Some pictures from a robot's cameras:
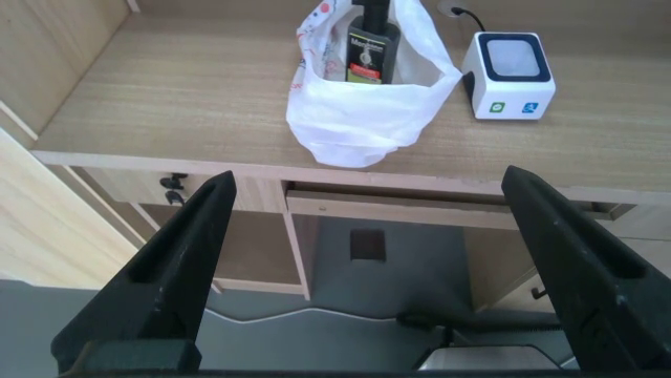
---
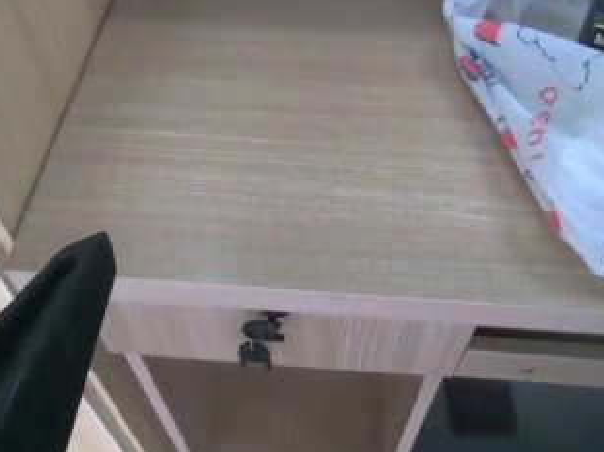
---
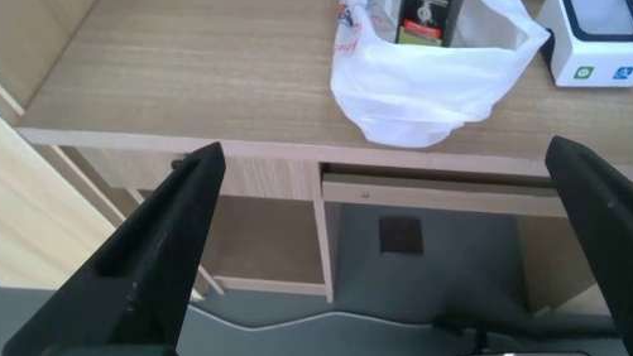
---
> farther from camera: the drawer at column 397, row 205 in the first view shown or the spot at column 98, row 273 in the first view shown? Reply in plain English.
Looks like the spot at column 98, row 273 in the first view shown.
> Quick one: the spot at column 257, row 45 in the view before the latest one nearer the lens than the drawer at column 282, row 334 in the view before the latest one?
No.
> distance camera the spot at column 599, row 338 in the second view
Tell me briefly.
Looks like 0.479 meters.
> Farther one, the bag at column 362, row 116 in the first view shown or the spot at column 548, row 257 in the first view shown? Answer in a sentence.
It's the bag at column 362, row 116 in the first view shown.
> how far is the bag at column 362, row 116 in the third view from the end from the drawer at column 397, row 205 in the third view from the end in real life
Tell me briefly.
Roughly 0.195 meters in a straight line.
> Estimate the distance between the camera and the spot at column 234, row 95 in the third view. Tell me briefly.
Roughly 0.450 meters from the viewpoint.
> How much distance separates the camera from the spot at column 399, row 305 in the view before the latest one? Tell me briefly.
Around 0.389 meters.
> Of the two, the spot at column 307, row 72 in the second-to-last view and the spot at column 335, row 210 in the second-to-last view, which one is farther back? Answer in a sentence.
The spot at column 307, row 72 in the second-to-last view lies farther out.
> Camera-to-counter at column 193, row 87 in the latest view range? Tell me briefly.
Around 0.458 meters.
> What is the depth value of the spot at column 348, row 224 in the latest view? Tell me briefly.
1.121 meters.
